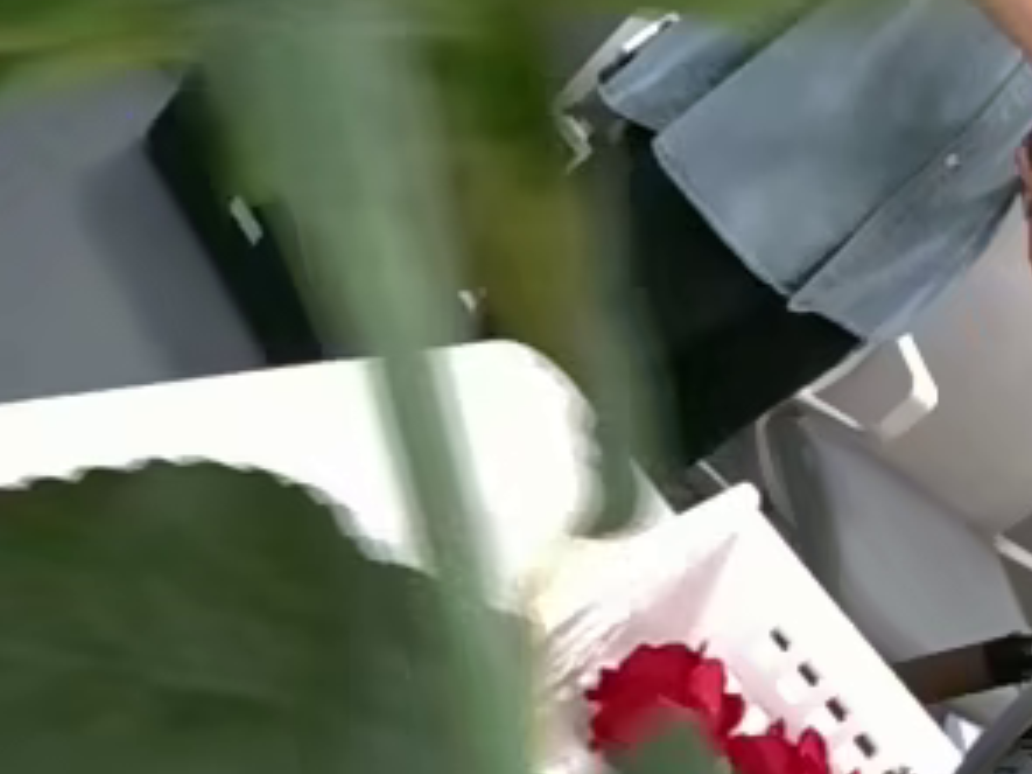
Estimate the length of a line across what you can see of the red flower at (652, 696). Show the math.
True size ≈ 7.4 cm
Edges: (589, 701), (732, 692)
Size in the image = √((732 - 589)² + (701 - 692)²) = 143 px
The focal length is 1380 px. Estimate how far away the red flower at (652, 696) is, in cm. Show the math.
Depth = focal length × true size / size in the image = 1380 × 7.4 / 143 = 71.4 cm
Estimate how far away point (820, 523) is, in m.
1.865
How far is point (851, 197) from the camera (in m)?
1.250
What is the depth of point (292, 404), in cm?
75.7
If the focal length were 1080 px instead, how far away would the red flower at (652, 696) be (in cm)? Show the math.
Depth = focal length × true size / size in the image = 1080 × 7.4 / 143 = 55.9 cm
